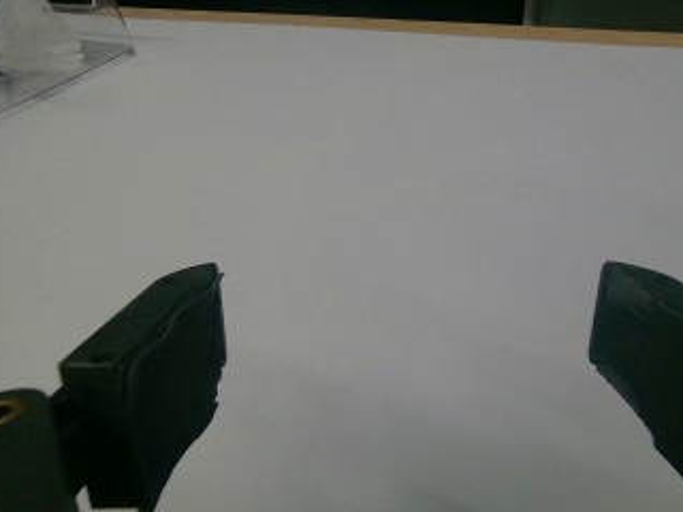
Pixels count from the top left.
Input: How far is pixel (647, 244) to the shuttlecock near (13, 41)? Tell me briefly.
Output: Somewhere around 47.1 centimeters.
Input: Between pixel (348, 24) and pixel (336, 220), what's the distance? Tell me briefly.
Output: Looks like 34.4 centimeters.
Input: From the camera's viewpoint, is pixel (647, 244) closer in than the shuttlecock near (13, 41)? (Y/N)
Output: Y.
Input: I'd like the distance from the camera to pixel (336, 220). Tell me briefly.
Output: It's about 22.6 centimeters away.
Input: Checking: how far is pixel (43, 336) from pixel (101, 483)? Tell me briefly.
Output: Roughly 15.3 centimeters in a straight line.
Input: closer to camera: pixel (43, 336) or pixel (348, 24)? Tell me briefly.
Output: Going with pixel (43, 336).
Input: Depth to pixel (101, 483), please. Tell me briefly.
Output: It's 6.6 centimeters away.
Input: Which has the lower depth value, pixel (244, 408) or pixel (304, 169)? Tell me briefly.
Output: Pixel (244, 408) is closest.
